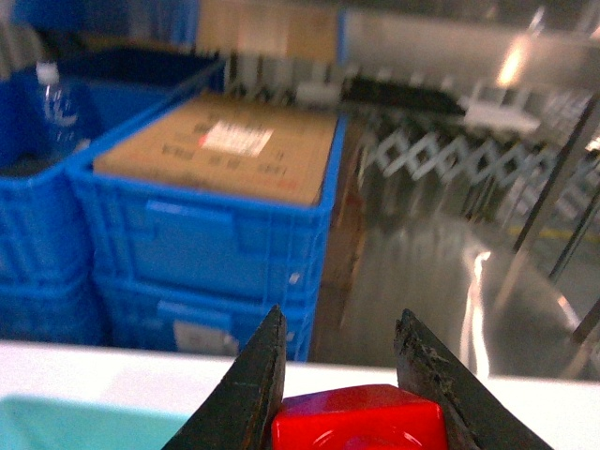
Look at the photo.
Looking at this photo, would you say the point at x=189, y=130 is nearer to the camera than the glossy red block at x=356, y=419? No
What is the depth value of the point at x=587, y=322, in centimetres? It's 98.1 centimetres away.
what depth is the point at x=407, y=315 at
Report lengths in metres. Estimated at 0.094 metres.
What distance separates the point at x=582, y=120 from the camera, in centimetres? Somewhere near 105.6 centimetres.
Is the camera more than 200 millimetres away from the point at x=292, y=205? Yes
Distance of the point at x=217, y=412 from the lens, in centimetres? Around 6.5 centimetres.
